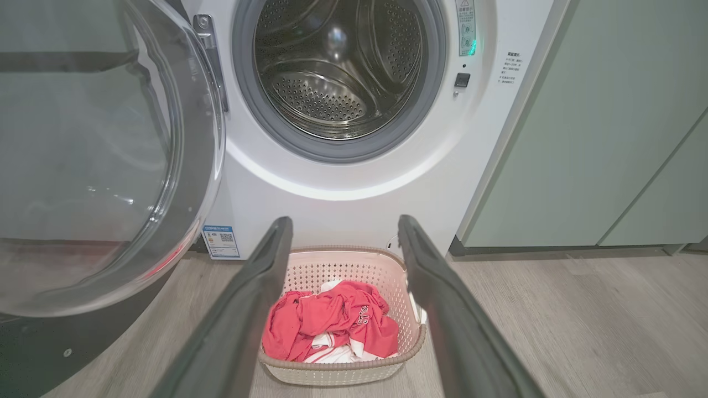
Which lies at a shorter distance from the camera: the spot at 605,103 or the spot at 183,169? -> spot at 183,169
Which lies at a shorter distance from the camera: the clothes @ 332,321 or the spot at 146,203? -> spot at 146,203
Which lies at a shorter distance from the camera: the spot at 591,110 or the spot at 207,80? -> spot at 207,80
Could you estimate how far the spot at 391,283 is from the camera (metres)? -> 0.599
